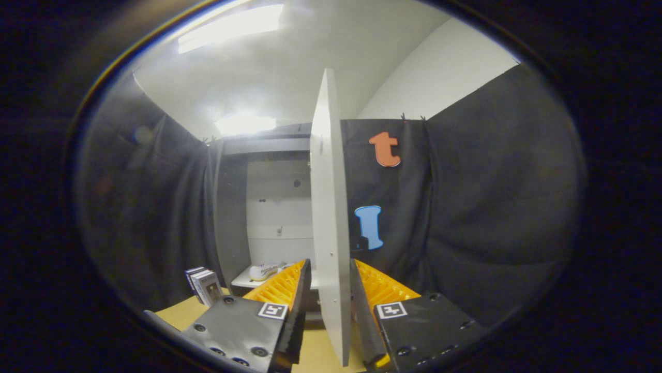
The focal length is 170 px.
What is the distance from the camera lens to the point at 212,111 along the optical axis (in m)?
1.80

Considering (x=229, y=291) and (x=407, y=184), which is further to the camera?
(x=407, y=184)

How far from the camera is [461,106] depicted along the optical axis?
609mm

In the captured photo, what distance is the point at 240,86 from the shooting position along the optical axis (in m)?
1.46

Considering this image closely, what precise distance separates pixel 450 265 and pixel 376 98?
7.244 ft

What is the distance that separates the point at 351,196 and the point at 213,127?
2895 millimetres

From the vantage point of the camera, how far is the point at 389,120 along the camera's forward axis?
105.8cm

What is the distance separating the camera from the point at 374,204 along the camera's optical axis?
0.98 metres

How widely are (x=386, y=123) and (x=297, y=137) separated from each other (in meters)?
0.76

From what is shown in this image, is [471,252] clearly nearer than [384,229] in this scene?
Yes

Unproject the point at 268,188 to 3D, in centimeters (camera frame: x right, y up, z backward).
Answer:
(-33.7, 2.8, -80.9)

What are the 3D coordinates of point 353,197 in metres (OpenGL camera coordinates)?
(0.110, -0.026, -1.005)

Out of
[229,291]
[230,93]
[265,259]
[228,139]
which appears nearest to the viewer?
[229,291]

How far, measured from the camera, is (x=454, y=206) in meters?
0.75

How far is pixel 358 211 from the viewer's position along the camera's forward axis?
3.226 feet

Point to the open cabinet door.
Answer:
[327,207]

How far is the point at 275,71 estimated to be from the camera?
4.396 feet

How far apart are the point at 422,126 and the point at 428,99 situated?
0.989ft
